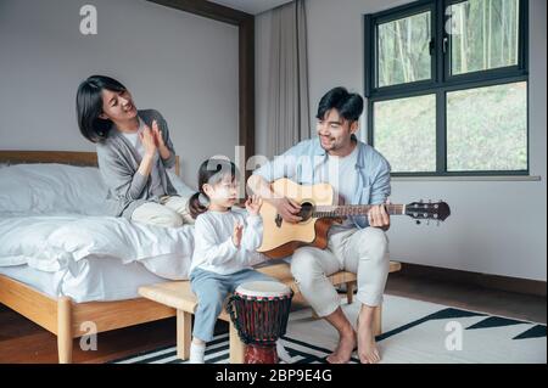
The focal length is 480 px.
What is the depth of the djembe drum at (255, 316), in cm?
158.5
